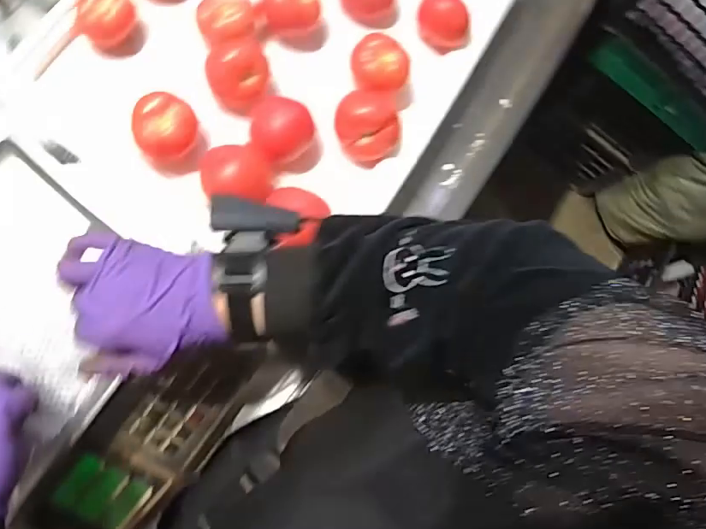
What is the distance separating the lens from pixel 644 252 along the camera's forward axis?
4.601 feet

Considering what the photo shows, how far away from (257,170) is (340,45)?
206 millimetres

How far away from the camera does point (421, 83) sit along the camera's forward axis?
1.902ft

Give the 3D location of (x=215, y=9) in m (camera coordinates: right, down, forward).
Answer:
(-0.143, -0.272, 0.502)

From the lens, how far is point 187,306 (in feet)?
1.111

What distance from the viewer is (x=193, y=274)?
34.4cm

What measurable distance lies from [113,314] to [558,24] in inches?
27.46

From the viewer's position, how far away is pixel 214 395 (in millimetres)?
486

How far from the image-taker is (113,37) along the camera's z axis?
490mm

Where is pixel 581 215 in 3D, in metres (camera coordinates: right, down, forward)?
(0.714, -0.140, 1.528)

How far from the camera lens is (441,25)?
0.553 meters

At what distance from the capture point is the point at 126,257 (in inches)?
13.11

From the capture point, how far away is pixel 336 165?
0.547 meters

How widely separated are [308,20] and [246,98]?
0.116 meters

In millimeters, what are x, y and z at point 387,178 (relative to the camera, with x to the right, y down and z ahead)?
(36, -88, 537)

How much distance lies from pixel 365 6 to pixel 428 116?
148mm

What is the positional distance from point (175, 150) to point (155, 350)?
23.1cm
